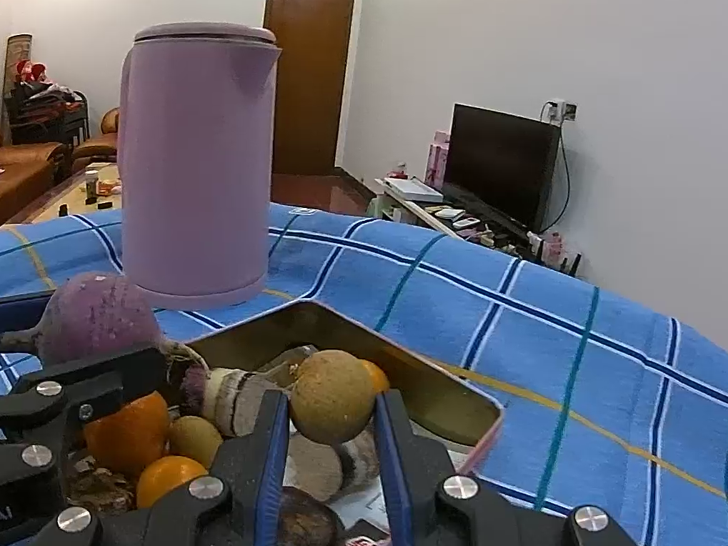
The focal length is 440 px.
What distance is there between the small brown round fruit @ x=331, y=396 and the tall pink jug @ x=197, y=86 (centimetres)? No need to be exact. Roughly 26 centimetres.
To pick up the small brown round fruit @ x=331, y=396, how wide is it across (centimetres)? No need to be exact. Best guess: 2 centimetres.
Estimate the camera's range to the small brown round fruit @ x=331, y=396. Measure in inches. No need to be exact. 4 inches.
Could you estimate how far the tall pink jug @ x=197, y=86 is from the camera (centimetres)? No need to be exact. Its depth is about 28 centimetres.
